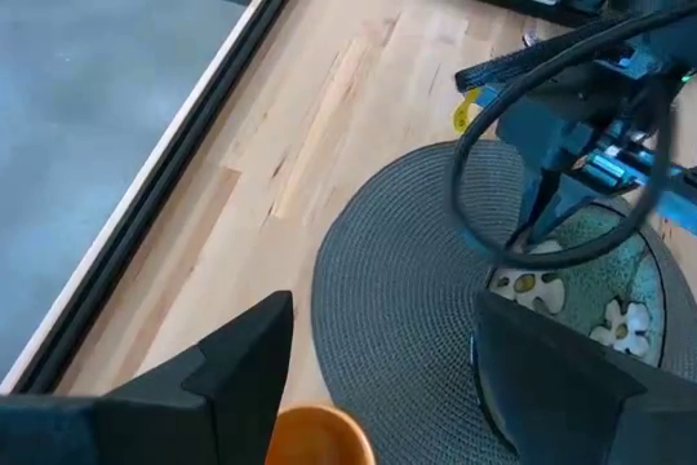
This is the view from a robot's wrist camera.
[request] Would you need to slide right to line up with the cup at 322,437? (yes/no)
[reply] No
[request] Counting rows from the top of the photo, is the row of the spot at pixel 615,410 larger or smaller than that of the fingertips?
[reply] Larger
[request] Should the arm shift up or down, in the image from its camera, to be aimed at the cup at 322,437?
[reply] Down
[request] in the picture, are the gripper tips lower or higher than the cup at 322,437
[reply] Higher
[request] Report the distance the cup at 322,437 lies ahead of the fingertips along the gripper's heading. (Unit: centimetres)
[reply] 11.5 cm
